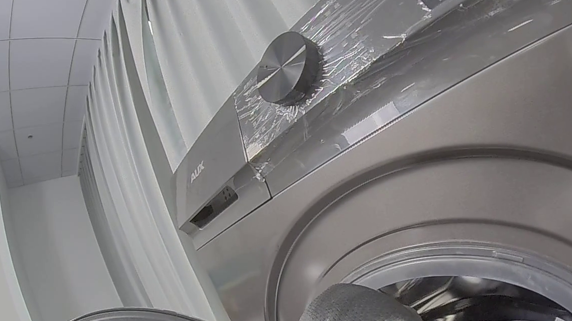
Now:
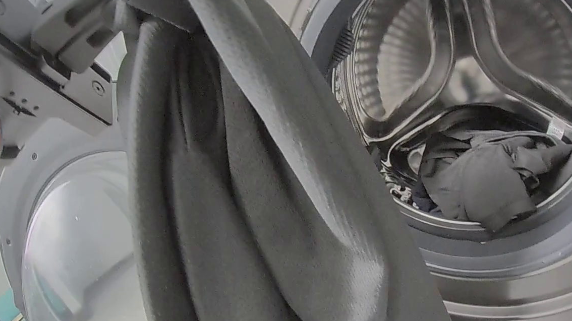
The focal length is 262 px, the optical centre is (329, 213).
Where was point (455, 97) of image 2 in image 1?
[464, 285]
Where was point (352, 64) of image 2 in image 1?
hidden
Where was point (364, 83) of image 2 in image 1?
hidden
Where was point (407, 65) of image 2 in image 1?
hidden
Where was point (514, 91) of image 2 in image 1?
hidden
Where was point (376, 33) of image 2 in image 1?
hidden
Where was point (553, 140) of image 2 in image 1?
out of view
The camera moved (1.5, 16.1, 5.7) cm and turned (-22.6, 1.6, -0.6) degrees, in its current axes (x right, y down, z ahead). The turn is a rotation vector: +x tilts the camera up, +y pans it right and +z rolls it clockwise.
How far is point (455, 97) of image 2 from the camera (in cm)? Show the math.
Match in image 1: (464, 285)
Lens distortion: too large to triangulate
Depth: about 41.3 cm
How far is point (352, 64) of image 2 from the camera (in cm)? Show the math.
Match in image 1: hidden, so can't triangulate
Depth: about 51.5 cm
